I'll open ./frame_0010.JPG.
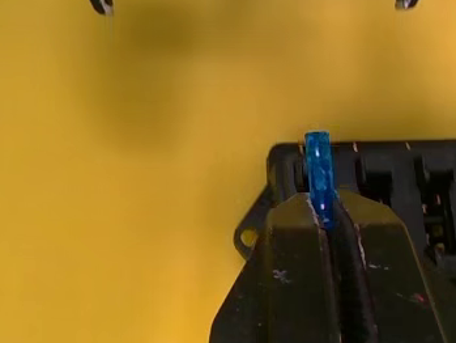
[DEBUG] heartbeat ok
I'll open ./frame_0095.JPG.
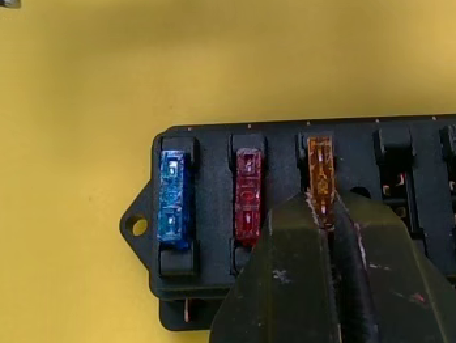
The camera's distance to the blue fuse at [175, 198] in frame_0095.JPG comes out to 0.11 m.
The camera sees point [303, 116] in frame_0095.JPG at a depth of 0.14 m.
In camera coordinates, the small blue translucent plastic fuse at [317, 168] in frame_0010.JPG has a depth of 0.11 m.
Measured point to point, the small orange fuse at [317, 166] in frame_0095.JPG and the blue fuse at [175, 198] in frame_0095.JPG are 0.03 m apart.
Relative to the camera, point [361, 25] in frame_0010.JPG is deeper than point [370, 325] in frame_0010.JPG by 0.10 m.
